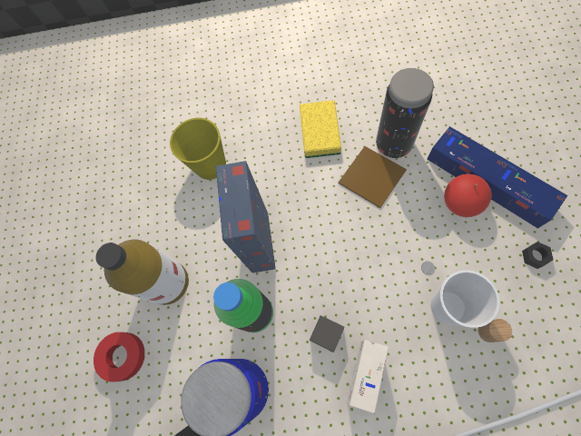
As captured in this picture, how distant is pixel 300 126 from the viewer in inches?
27.19

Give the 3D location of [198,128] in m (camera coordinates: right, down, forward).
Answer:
(-0.149, -0.144, 0.632)

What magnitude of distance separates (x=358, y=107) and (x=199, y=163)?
0.298m

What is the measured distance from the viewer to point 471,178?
56.9cm

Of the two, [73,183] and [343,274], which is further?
[73,183]

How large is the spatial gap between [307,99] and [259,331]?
410mm

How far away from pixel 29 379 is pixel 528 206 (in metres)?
0.779

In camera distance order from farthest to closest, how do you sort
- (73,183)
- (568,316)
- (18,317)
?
(73,183) → (18,317) → (568,316)

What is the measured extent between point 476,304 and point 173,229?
0.469 metres

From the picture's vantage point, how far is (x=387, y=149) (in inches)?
24.82

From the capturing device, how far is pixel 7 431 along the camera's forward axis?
22.24 inches

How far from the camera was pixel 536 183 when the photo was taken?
1.885 feet

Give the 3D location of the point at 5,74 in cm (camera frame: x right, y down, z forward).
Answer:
(-57.9, -29.3, 79.6)

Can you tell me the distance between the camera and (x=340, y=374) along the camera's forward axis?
0.549 meters

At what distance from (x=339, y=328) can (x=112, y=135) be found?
53.1cm

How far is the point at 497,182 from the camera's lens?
581 millimetres

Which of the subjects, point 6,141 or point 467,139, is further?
point 6,141

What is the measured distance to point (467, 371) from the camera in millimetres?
536

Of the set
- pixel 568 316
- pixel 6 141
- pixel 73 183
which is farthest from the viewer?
pixel 6 141

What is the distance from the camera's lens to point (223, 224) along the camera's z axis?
17.49 inches

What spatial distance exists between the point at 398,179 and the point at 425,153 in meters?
0.067

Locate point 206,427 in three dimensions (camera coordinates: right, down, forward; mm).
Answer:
(-90, 225, 422)
